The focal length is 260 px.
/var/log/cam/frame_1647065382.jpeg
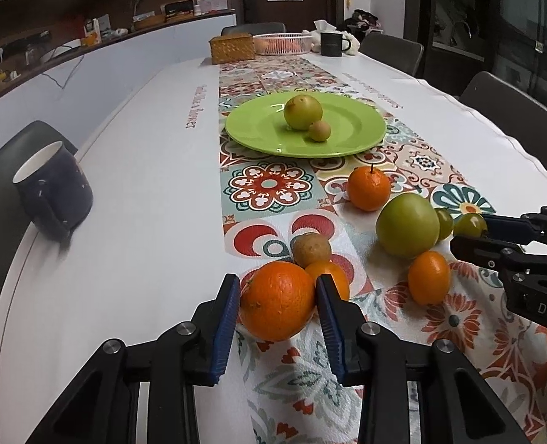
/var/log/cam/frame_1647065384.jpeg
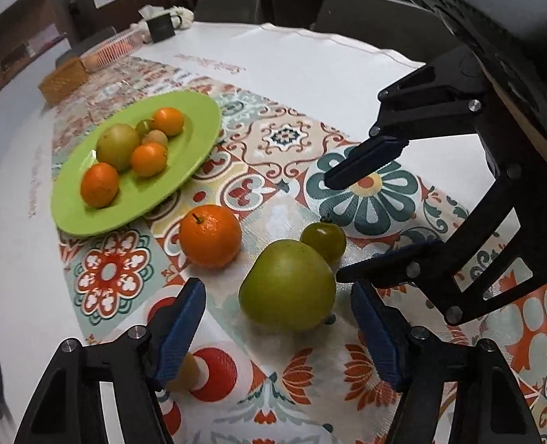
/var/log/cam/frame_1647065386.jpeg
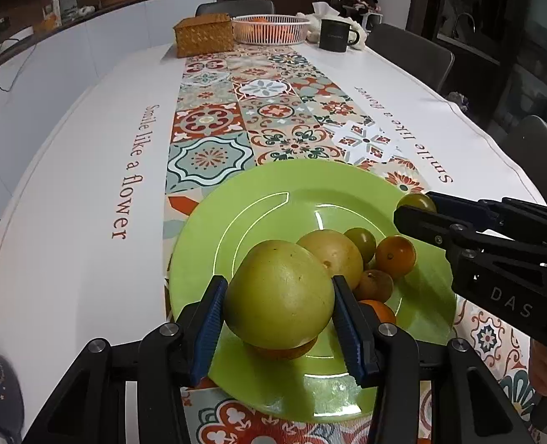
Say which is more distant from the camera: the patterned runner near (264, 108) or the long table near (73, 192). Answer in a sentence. Measured from the camera, the farther of the patterned runner near (264, 108) and the long table near (73, 192) is the patterned runner.
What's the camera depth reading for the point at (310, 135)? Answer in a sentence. Along the camera's viewing axis, the point at (310, 135) is 30.8cm out.
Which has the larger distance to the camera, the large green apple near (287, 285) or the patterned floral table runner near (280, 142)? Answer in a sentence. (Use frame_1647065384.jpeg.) Seen from the camera, of the large green apple near (287, 285) and the patterned floral table runner near (280, 142) the further one is the patterned floral table runner.
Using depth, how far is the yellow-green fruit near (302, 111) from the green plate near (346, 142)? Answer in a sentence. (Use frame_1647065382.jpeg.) Measured in 3D, the distance from the yellow-green fruit near (302, 111) to the green plate near (346, 142) is 6.7cm.
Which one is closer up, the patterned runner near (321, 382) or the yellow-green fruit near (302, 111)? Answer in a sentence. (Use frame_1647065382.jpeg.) Out of the patterned runner near (321, 382) and the yellow-green fruit near (302, 111), closest to the camera is the patterned runner.
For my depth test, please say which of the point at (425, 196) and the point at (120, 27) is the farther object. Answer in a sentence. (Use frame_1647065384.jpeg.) Depth comparison of the point at (425, 196) and the point at (120, 27): the farther is the point at (120, 27).
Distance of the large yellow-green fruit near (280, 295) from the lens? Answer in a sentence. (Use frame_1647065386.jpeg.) Seen from the camera, the large yellow-green fruit near (280, 295) lies at a depth of 9.2cm.
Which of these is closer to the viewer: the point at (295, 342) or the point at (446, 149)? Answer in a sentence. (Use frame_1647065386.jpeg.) Of the point at (295, 342) and the point at (446, 149), the camera is closer to the point at (295, 342).
